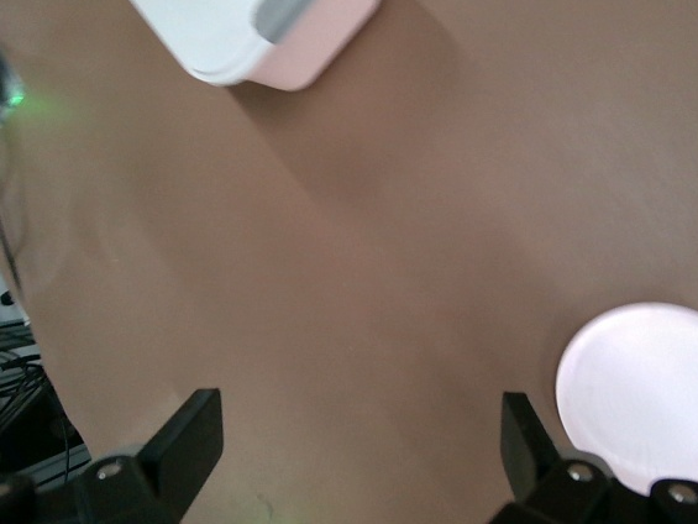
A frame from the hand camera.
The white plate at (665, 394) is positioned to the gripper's right.
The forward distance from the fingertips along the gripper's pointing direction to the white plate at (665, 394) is 11 in.
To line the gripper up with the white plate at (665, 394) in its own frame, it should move 11 in right and 5 in down.
